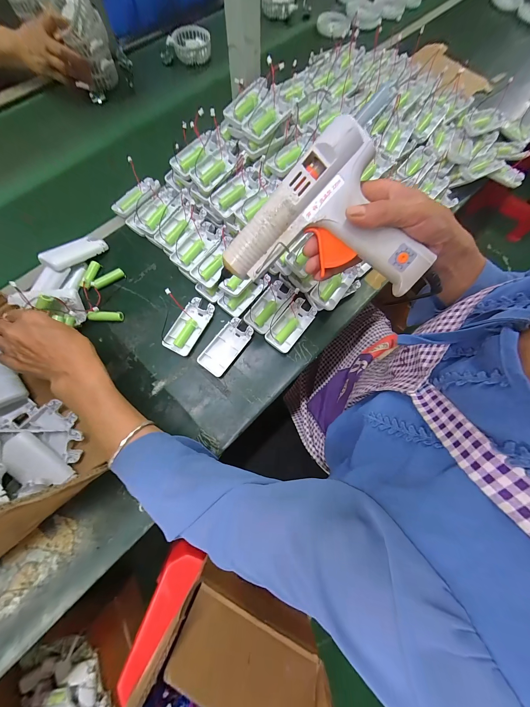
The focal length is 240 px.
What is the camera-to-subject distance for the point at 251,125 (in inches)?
15.45

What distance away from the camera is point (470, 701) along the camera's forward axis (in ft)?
0.307

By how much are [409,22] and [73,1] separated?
26.89 inches

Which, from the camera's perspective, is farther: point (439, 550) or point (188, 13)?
point (188, 13)

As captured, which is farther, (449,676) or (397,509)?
(397,509)

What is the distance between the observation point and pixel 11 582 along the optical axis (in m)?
0.295

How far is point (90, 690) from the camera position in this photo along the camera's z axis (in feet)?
2.300

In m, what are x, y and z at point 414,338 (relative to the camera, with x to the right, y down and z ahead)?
(0.128, -0.012, 0.207)

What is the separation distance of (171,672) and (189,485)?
0.288 metres

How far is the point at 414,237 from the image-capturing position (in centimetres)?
23.0

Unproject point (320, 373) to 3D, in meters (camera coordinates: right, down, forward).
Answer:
(0.141, 0.051, 0.622)

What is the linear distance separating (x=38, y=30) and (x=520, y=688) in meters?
0.970

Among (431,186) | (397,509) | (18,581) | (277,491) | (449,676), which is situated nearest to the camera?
(449,676)

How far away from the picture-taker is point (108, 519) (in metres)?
0.322

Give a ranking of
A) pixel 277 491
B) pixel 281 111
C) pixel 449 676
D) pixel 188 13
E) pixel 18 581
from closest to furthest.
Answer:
pixel 449 676
pixel 277 491
pixel 18 581
pixel 281 111
pixel 188 13

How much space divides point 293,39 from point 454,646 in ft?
3.142

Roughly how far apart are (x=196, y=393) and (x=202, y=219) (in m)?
0.299

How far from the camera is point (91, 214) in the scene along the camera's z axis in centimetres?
65.9

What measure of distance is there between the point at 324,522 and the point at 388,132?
0.608m

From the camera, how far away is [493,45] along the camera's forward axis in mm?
569

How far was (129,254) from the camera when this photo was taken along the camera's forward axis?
42.4 centimetres

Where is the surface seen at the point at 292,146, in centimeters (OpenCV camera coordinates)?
(4.6, -34.3, 40.1)

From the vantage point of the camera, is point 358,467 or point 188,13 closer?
point 358,467
